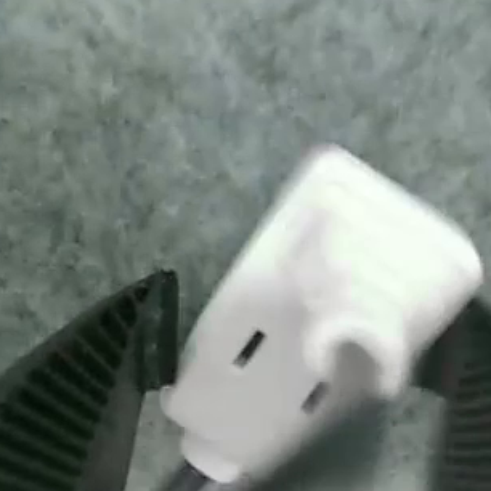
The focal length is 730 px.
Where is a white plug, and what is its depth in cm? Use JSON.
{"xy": [353, 262], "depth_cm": 11.0}
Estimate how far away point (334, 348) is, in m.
0.106
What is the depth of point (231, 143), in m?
0.131
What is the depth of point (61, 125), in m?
0.131
